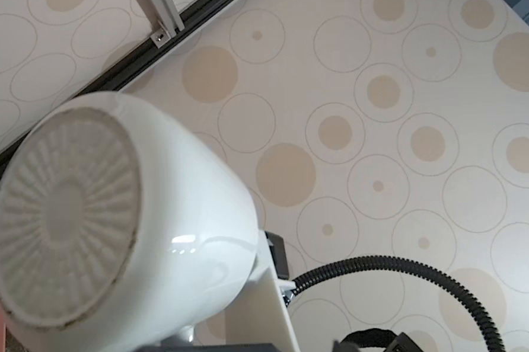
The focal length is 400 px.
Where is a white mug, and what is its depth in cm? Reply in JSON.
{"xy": [125, 217], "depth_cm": 12.5}
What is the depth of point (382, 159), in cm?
69.0
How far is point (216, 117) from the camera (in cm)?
72.4
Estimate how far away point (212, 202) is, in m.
0.15
